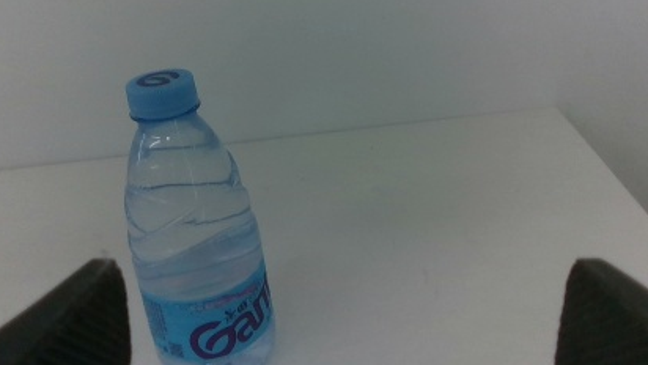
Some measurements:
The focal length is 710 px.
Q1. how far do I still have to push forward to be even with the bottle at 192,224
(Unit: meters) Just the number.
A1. 0.203

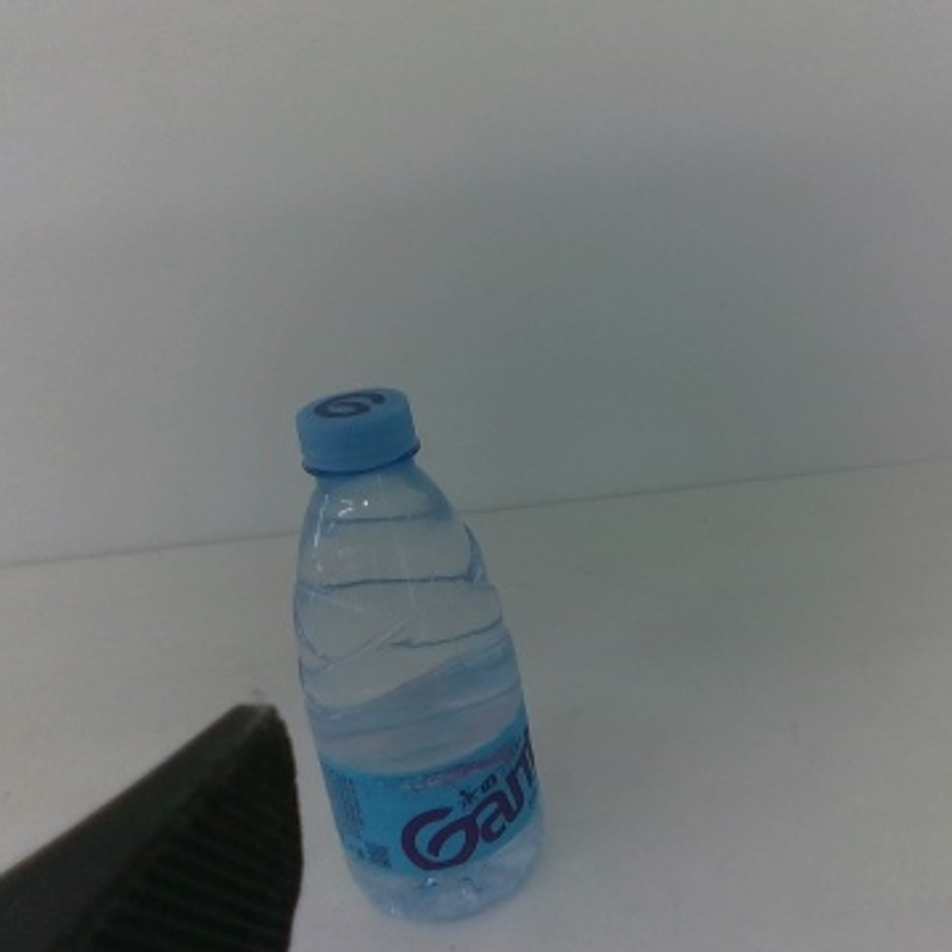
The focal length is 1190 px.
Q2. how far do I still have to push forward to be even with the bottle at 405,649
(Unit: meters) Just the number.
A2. 0.205

